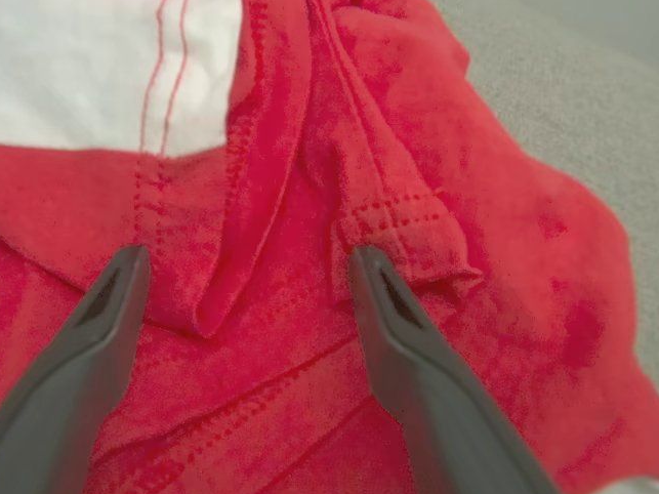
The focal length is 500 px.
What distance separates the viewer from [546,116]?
20.8 cm

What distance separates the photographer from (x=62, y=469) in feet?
0.206

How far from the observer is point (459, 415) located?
7.6 centimetres

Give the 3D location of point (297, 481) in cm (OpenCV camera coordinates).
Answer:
(-0.6, 4.3, 9.4)

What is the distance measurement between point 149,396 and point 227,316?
0.87 inches

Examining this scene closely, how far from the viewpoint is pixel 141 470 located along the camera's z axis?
0.086 meters

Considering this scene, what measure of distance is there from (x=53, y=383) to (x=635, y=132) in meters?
0.234

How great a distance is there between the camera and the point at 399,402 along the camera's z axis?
86 millimetres

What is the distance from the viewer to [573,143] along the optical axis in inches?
7.95

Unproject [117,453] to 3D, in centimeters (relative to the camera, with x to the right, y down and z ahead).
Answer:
(-3.8, 3.8, 8.6)

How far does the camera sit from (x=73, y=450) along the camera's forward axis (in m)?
0.066

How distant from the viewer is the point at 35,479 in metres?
0.058

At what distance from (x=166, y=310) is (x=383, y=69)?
0.279 ft

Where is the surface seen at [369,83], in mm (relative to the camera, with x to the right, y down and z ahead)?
(10, -43, 134)

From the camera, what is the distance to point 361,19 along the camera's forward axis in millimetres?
139
